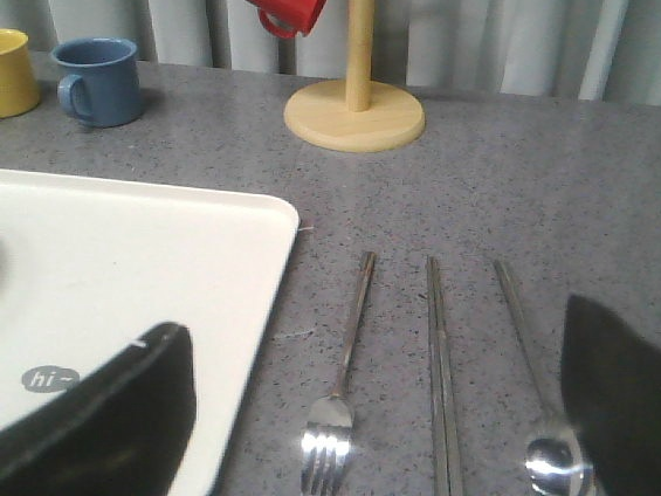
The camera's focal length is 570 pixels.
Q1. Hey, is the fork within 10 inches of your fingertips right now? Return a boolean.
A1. true

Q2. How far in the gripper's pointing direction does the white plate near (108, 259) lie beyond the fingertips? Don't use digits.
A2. eleven inches

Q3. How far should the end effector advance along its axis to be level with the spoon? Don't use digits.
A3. five inches

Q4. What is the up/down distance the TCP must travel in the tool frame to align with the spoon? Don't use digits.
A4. down six inches

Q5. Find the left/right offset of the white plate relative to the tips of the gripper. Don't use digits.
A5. left eight inches

